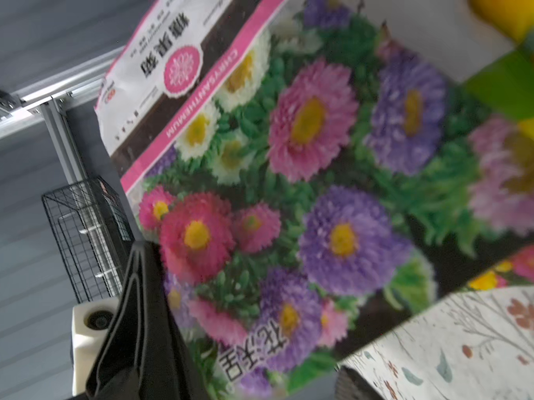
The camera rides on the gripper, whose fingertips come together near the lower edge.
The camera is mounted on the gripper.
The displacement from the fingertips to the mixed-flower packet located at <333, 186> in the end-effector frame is 25 mm right, 65 mm up and 9 mm forward.
